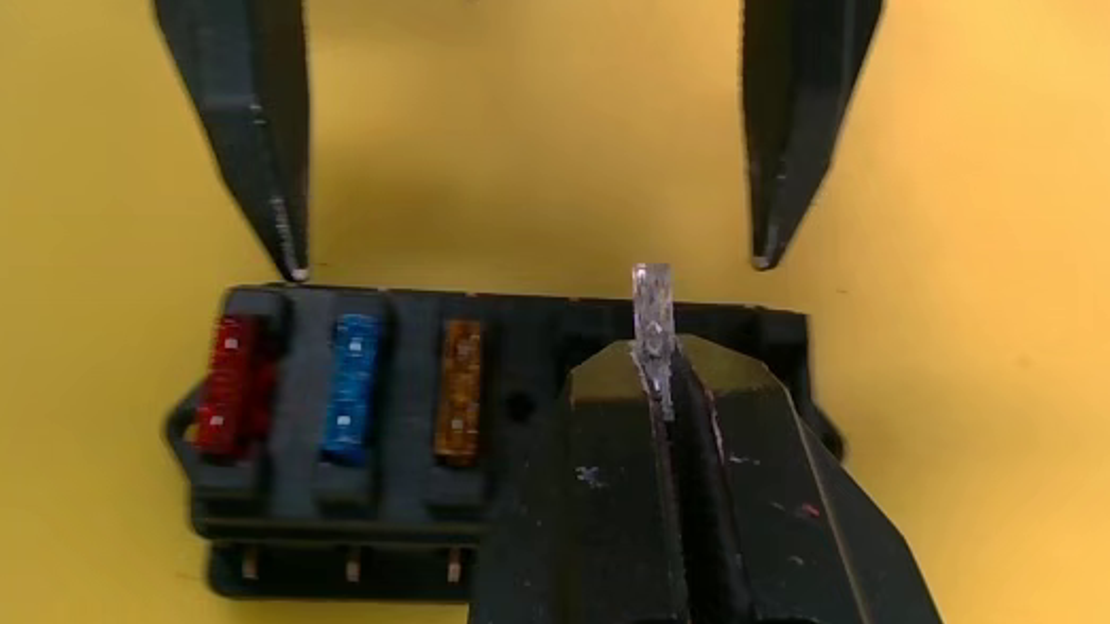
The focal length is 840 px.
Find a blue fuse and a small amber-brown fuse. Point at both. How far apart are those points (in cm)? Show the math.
Blue fuse: at (357, 330), depth ≈ 12.9 cm
Small amber-brown fuse: at (461, 355), depth ≈ 12.9 cm
Gap in the image plane ≈ 1.7 cm
Depth gap = 12.9 − 12.9 = 0.0 cm
Total distance = √(gap in the image plane² + depth gap²) = √(1.7² + 0.0²) = 1.7 cm
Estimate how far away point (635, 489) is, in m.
0.07
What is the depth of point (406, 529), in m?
0.12
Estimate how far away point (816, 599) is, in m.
0.06
